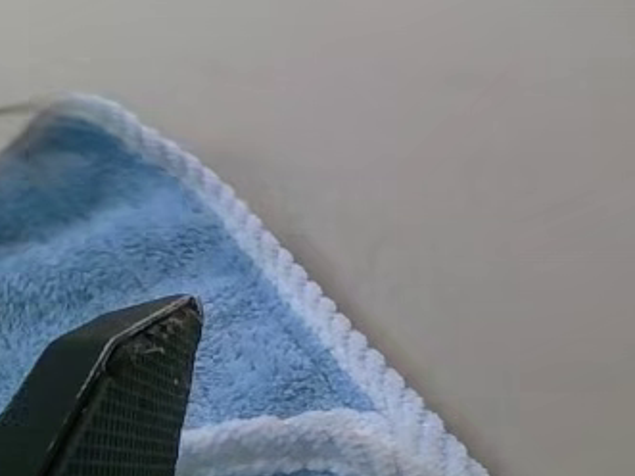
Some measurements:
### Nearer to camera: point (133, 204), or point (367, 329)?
Pretty sure it's point (367, 329).

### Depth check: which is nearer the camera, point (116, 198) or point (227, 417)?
It looks like point (227, 417) is nearer.

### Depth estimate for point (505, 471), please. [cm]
About 15.4 centimeters.

